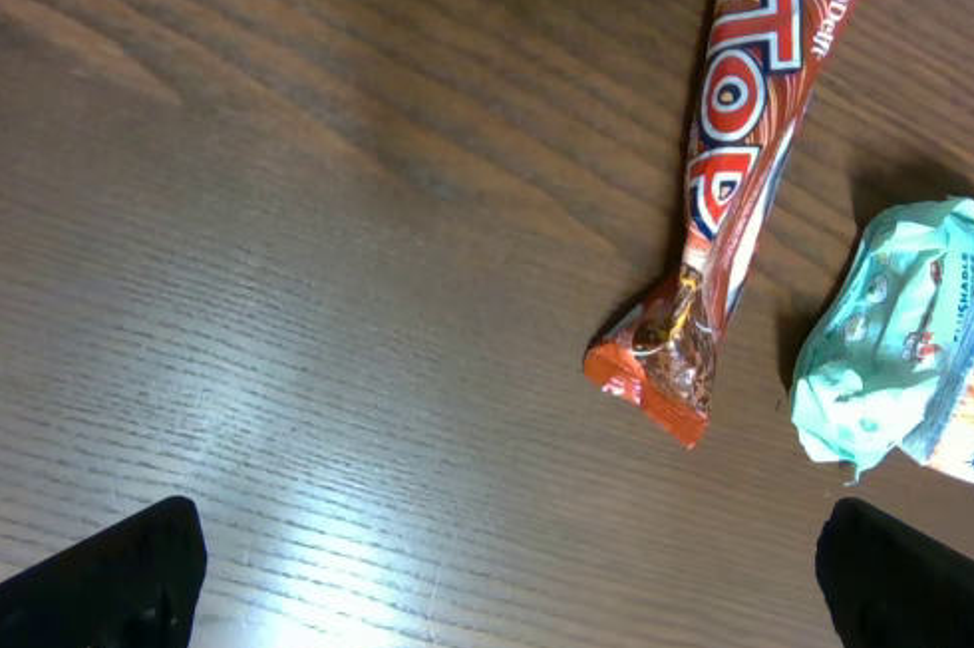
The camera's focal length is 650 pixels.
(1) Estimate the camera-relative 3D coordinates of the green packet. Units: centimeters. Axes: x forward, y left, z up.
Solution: 24.0, -13.5, -2.0
